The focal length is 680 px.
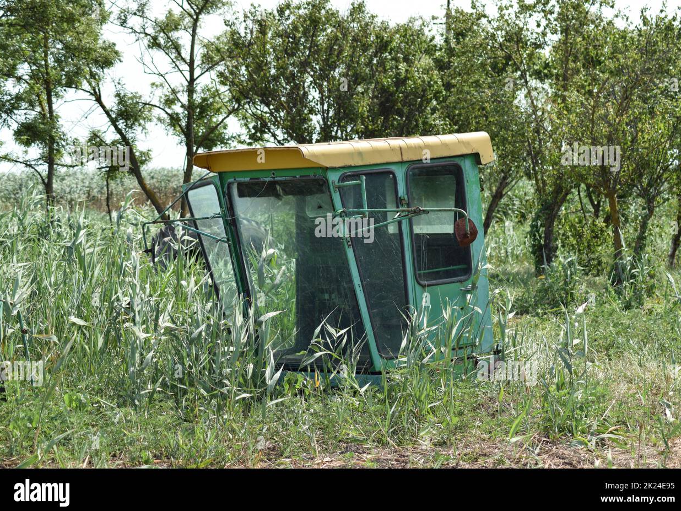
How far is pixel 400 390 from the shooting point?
4273mm

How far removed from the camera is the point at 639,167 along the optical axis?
9.40m

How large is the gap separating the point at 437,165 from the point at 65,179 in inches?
1290

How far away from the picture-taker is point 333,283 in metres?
4.88

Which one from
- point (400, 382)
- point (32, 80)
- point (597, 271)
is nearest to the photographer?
point (400, 382)

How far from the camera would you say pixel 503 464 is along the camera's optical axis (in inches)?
150

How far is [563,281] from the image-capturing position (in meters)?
9.02

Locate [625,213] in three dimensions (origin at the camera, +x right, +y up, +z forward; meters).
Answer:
(4.88, 0.72, 11.67)

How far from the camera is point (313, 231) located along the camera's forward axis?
4.88m

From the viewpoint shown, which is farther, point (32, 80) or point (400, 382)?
point (32, 80)

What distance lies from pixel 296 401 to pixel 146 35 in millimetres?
16796

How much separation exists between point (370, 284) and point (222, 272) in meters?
1.55

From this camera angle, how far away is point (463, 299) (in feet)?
16.9

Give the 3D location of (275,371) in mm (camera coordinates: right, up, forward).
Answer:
(-465, -829, 4868)

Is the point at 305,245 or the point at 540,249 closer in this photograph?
the point at 305,245

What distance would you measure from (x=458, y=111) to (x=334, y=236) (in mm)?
9637

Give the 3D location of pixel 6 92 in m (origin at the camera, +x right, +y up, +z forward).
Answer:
(-7.92, 3.85, 16.21)

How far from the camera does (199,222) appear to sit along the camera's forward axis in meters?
5.72

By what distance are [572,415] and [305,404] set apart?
1.65m

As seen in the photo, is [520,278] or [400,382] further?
[520,278]

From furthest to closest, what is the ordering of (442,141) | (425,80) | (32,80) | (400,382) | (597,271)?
(32,80), (425,80), (597,271), (442,141), (400,382)

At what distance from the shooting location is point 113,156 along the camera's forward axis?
18.2 metres

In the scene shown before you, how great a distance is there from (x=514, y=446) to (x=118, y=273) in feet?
11.4
